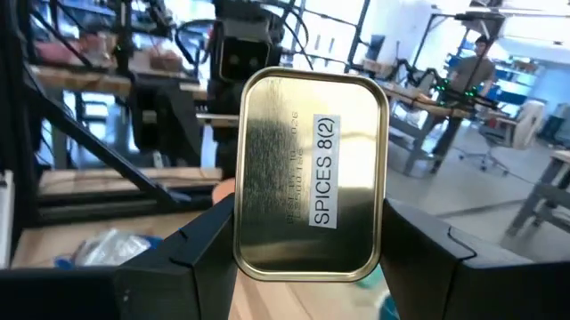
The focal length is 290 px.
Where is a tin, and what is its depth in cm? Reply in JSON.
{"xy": [313, 139], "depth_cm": 8.9}
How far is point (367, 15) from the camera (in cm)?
416.5
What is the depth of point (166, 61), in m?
1.742
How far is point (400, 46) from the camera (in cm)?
411.6
